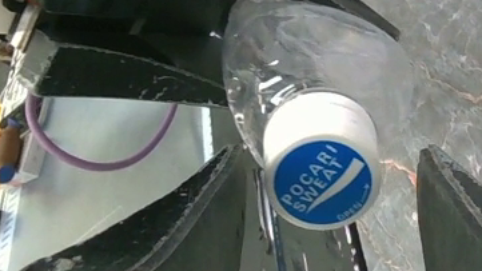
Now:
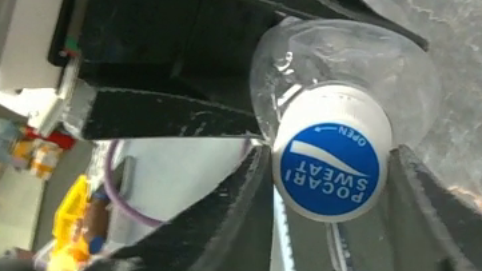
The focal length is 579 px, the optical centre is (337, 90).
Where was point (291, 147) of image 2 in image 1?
moved
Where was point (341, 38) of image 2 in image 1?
moved
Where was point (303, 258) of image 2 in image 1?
hidden
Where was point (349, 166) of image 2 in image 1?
moved
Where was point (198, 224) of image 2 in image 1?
on the gripper
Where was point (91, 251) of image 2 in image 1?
out of view
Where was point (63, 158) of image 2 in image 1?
out of view
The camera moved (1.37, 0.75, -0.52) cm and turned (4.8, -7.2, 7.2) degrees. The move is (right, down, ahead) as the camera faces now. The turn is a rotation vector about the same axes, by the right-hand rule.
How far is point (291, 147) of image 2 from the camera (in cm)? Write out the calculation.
In image 1: it moved, so can't triangulate
Depth ≈ 13.7 cm
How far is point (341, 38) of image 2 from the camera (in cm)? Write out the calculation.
In image 1: it moved, so can't triangulate
Depth ≈ 18.6 cm
